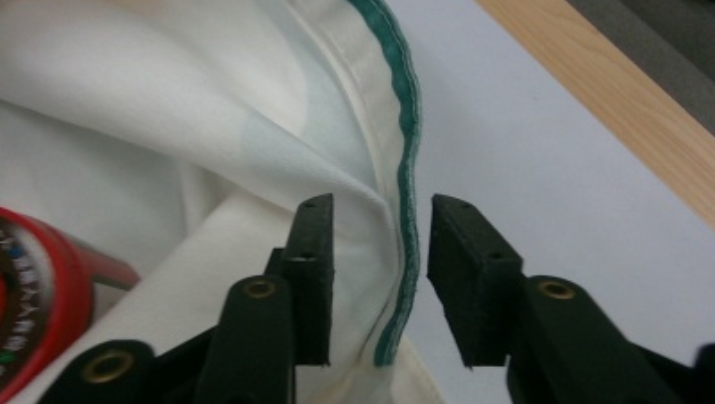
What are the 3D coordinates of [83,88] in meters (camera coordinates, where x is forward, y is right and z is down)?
(0.172, -0.124, -0.051)

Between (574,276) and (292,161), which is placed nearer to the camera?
(292,161)

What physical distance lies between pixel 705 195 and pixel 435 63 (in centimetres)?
21.4

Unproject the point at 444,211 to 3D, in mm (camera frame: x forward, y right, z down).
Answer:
(95, 21, 2)

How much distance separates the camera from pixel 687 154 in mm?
287

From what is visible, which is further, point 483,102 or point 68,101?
point 483,102

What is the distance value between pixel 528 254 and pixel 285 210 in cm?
13.7

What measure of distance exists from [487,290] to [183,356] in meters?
0.055

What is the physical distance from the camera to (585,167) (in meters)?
0.245

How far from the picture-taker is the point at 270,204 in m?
0.184

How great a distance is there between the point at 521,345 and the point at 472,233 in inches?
0.93

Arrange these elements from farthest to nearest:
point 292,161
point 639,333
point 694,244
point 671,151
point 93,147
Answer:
1. point 671,151
2. point 694,244
3. point 639,333
4. point 93,147
5. point 292,161

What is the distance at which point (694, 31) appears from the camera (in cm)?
120.8

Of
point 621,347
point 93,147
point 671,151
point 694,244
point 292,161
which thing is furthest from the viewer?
point 671,151

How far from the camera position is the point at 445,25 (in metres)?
0.263

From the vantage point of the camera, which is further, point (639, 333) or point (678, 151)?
point (678, 151)

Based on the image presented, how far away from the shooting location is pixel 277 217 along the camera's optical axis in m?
0.183

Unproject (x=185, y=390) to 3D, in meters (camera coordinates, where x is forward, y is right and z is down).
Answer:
(0.062, -0.028, 0.031)

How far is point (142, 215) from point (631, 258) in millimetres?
271

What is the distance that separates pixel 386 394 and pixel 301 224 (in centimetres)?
12.6

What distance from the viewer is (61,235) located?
12.2cm

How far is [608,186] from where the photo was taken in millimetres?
243

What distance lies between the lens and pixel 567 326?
0.200 feet
